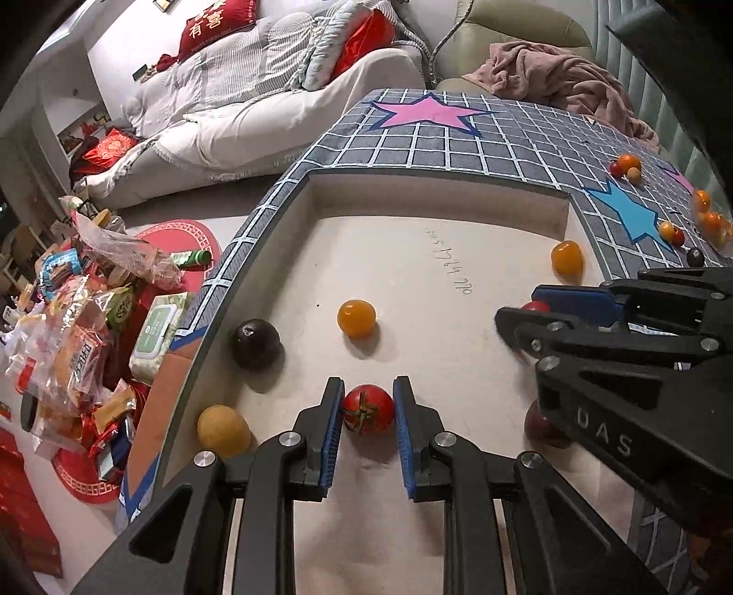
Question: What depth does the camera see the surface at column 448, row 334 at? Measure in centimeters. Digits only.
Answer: 14.4

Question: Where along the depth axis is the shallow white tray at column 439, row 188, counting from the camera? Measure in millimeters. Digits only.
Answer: 188

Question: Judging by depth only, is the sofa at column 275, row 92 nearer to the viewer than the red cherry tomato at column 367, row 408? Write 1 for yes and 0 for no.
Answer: 0

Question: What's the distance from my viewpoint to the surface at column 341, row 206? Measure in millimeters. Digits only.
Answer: 212

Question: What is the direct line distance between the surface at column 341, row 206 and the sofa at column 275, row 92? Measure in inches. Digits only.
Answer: 50.7

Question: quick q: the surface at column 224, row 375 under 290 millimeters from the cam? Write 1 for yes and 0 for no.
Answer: 1

